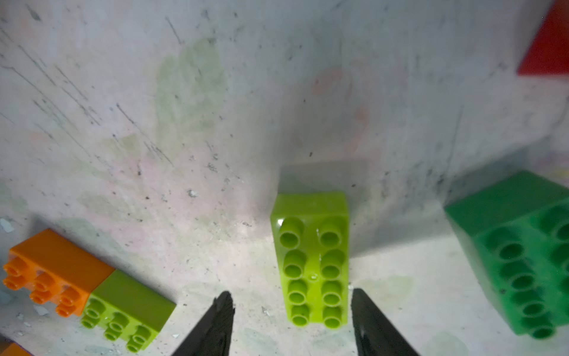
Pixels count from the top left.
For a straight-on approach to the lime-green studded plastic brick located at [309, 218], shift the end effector 0.8 centimetres right and 4.0 centimetres up.
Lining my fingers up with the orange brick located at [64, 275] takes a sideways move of 13.8 centimetres left.
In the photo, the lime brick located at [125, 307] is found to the left of the gripper.
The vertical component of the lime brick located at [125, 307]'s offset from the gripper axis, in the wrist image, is 3.7 centimetres down.
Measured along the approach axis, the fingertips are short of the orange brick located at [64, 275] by 2.3 centimetres.
